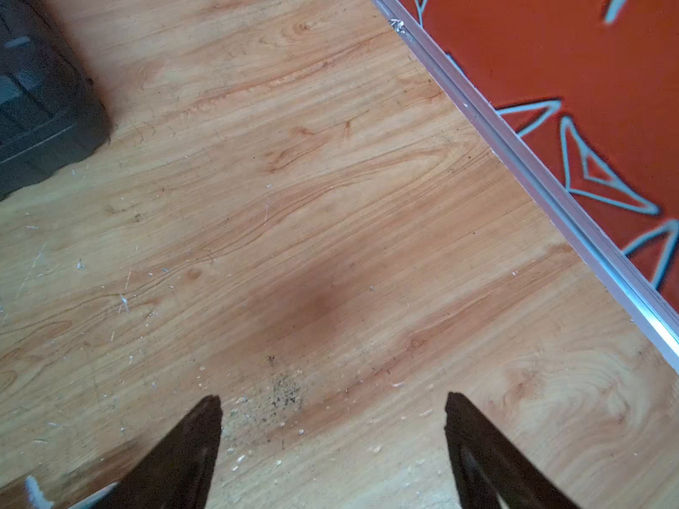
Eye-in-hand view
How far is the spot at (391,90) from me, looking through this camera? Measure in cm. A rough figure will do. ~27 cm
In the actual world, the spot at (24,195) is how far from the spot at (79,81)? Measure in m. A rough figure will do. ~0.09 m
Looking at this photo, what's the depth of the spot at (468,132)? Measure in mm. ~256 mm
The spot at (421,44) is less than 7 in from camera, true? No
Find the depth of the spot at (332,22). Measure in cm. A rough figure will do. ~29 cm
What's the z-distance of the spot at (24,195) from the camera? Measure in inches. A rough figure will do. ~8 in
